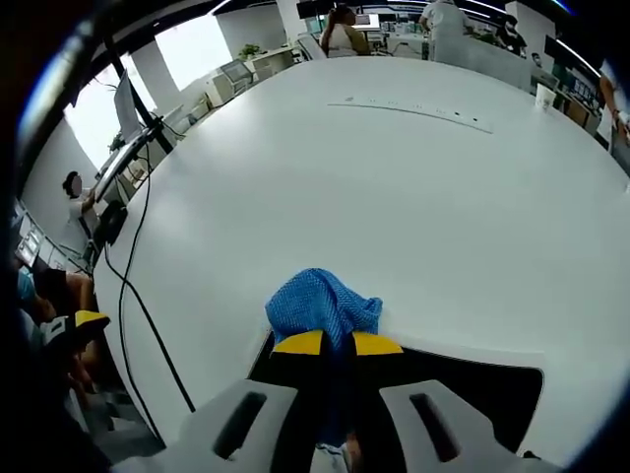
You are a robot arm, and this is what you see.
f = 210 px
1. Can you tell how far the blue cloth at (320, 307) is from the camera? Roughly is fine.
Looks like 11 cm.
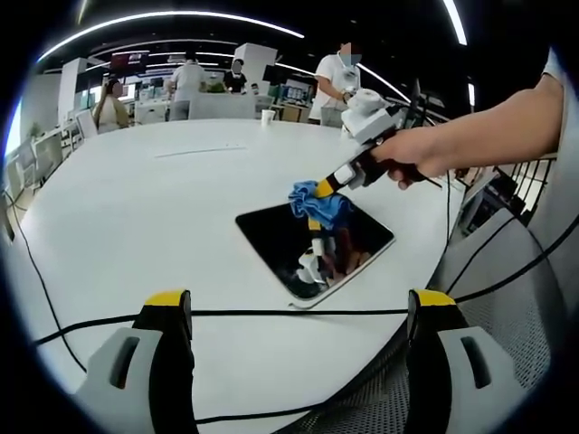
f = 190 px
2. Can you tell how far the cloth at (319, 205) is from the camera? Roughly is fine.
Looks like 31 cm.
